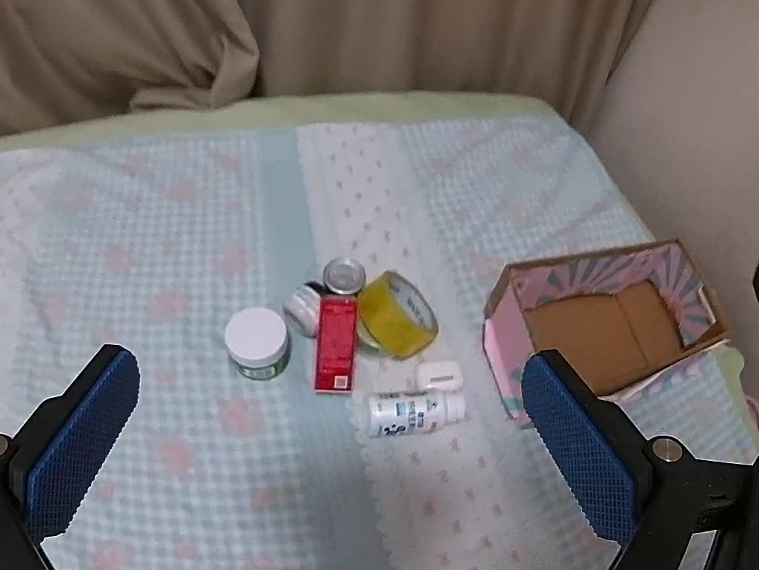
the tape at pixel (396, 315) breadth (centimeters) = 9.7
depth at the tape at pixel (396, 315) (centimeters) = 48.7
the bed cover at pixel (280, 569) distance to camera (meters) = 0.345
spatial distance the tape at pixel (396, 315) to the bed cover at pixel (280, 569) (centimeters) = 29.9
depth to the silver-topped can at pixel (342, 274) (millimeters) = 556
